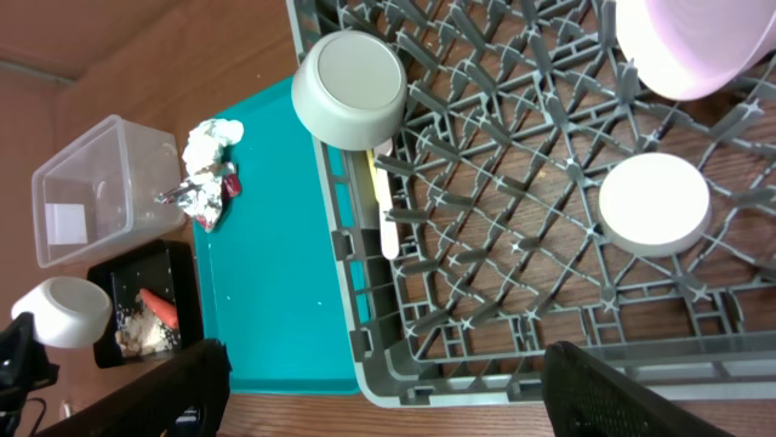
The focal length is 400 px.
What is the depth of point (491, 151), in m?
0.397
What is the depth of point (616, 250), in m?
0.339
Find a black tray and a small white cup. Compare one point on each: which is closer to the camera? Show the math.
Black tray: pixel (154, 267), depth ≈ 69.2 cm
Small white cup: pixel (348, 91), depth ≈ 36.0 cm
Depths: 36.0 < 69.2
Closer: small white cup
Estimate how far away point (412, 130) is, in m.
0.434
